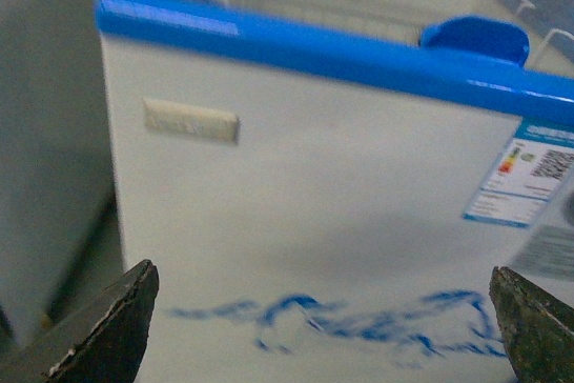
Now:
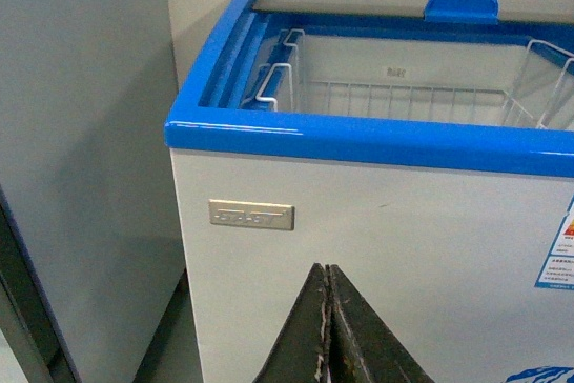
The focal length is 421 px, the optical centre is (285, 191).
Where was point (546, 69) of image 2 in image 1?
[497, 12]
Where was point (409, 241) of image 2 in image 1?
[353, 165]
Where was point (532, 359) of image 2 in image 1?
[447, 284]
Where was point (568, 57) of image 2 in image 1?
[521, 2]
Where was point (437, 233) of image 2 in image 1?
[382, 158]
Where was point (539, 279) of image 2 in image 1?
[467, 211]
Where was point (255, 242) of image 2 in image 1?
[195, 153]
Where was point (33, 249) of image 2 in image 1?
out of view
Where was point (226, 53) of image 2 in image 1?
out of view
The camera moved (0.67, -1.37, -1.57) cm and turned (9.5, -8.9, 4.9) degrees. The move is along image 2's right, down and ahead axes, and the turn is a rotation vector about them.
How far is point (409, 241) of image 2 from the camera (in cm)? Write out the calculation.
Same point in image 1: (353, 165)
Lens distortion: small
Corrected for the turn = (353, 165) rotated by (-9.5, 8.9, -4.9) degrees = (423, 227)
Disparity in x = 423 - 409 = 14 px
Pixels from centre = 423 - 285 = 138 px
Depth = (focal length * move right - pixels from centre * move ahead) / disparity = (421 * 0.67 - 138 * (-1.57)) / 14 = (282.07 - (-216.66)) / 14 = 498.73 / 14 = 35.6 cm
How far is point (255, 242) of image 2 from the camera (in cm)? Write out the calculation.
Same point in image 1: (195, 153)
Lens distortion: small
Corrected for the turn = (195, 153) rotated by (-9.5, 8.9, -4.9) degrees = (262, 228)
Disparity in y = 228 - 242 = -14 px
Pixels from centre = 228 - 191 = 37 px
Depth = (focal length * move down - pixels from centre * move ahead) / disparity = (421 * (-1.37) - 37 * (-1.57)) / (-14) = (-576.77 - (-58.09)) / (-14) = -518.68 / (-14) = 37.0 cm
